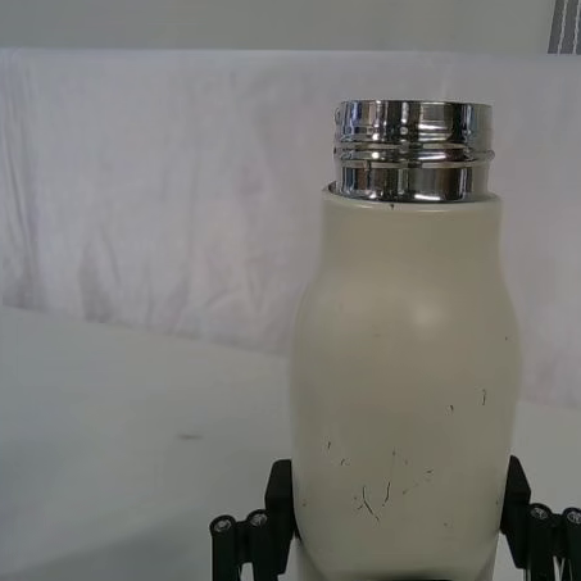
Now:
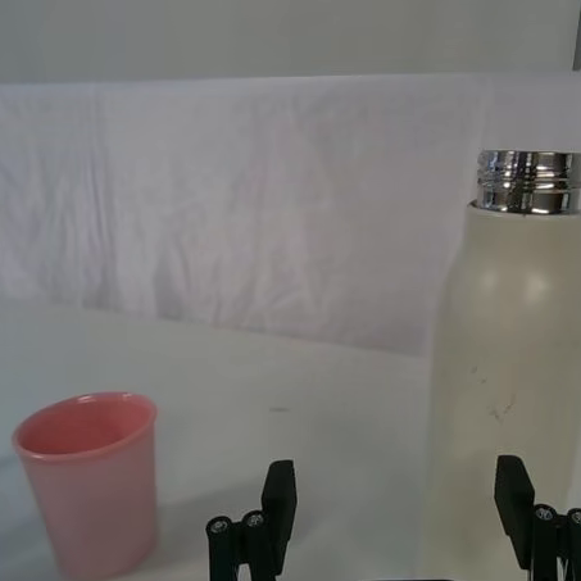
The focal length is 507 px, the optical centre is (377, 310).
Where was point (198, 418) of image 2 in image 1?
[88, 447]
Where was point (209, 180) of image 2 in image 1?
[138, 165]
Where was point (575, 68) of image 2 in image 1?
[550, 52]
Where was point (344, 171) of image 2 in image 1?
[286, 159]
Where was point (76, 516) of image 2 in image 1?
out of view
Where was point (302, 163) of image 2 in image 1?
[240, 149]
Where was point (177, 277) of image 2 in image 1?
[105, 273]
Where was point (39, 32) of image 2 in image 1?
out of view
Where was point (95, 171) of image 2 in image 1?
[12, 150]
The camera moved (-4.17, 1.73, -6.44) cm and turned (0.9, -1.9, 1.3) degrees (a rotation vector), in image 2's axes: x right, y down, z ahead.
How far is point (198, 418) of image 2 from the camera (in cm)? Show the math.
Match in image 1: (88, 447)
Lens distortion: small
With the camera's turn undone = (88, 447) rotated by (-0.9, 1.9, -1.3) degrees = (112, 459)
Parallax in x = 112 - 198 = -86 px
Pixels from centre = 112 - 377 = -265 px
Depth = (focal length × move right - pixels from centre × move ahead) / parallax = (507 × (-4.17) - (-265) × (-6.44)) / (-86) = (-2114.19 - 1706.6) / (-86) = -3820.79 / (-86) = 44.4 cm
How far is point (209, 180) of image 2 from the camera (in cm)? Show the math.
Match in image 1: (138, 165)
Lens distortion: small
With the camera's turn undone = (138, 165) rotated by (-0.9, 1.9, -1.3) degrees = (156, 181)
Parallax in x = 156 - 209 = -53 px
Pixels from centre = 156 - 377 = -221 px
Depth = (focal length × move right - pixels from centre × move ahead) / parallax = (507 × (-4.17) - (-221) × (-6.44)) / (-53) = (-2114.19 - 1423.24) / (-53) = -3537.43 / (-53) = 66.7 cm
